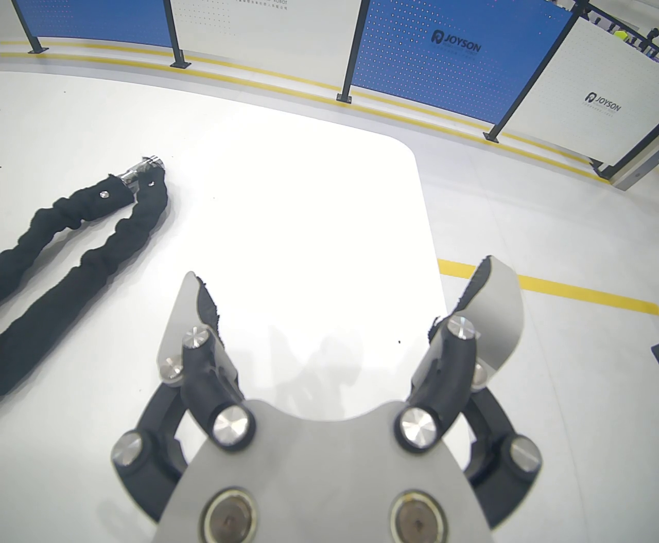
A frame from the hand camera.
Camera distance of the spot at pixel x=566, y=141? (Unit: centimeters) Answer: Roughly 211.8 cm from the viewpoint.
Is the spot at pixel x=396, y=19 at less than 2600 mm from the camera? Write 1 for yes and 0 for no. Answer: 1
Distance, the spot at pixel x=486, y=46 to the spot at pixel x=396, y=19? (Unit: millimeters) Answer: About 697 mm, straight-line.
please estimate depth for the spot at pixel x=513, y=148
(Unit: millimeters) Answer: 2166 mm from the camera.
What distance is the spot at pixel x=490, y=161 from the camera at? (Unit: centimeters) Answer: Its depth is about 195.8 cm.
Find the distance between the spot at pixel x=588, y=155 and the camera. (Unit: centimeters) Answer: Maybe 217.2 cm.
